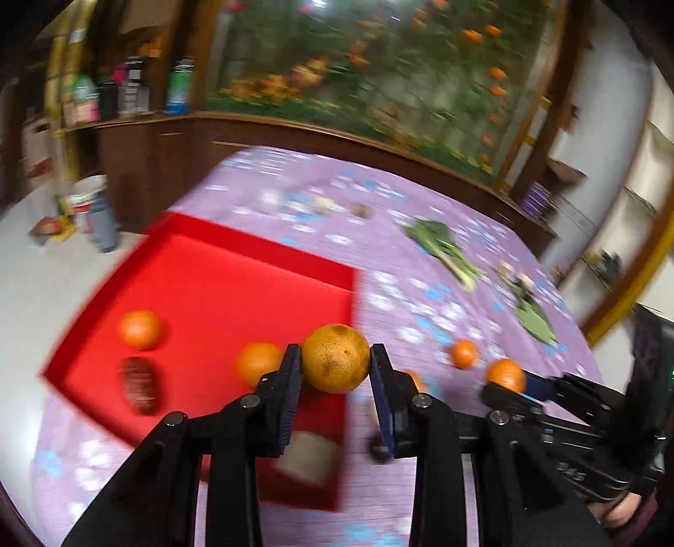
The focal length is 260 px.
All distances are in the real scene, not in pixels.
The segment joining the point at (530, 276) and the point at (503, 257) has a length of 94 mm.
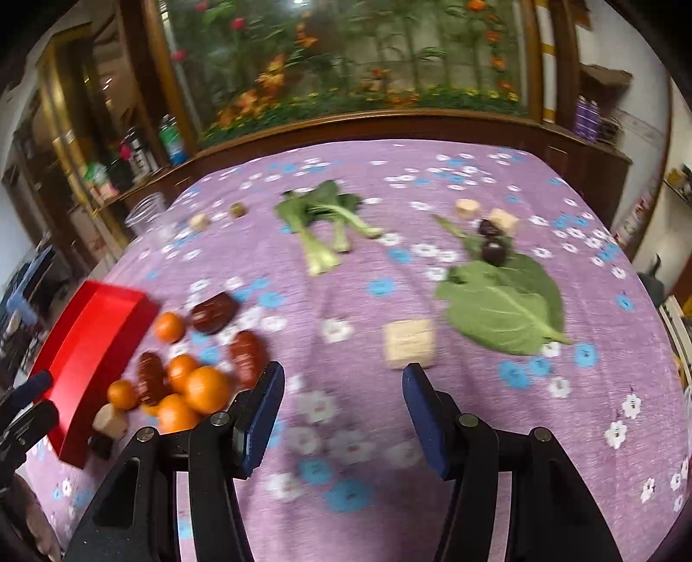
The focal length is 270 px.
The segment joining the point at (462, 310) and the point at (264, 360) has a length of 158 mm.
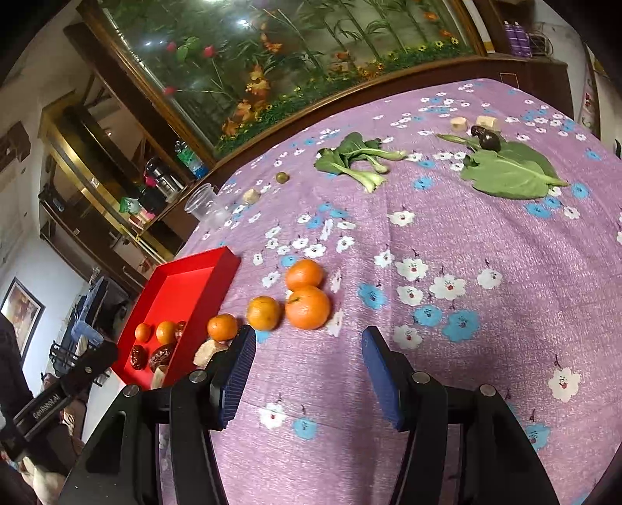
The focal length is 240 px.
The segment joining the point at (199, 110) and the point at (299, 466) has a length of 1671 mm.
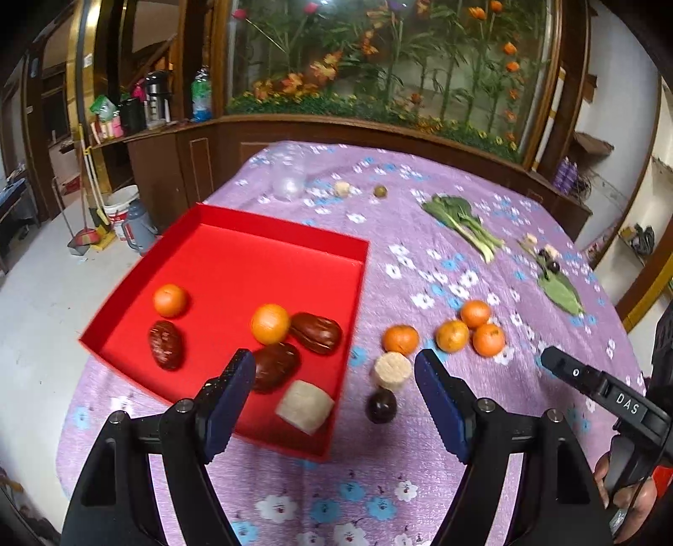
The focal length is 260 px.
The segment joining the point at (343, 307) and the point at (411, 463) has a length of 164 mm.
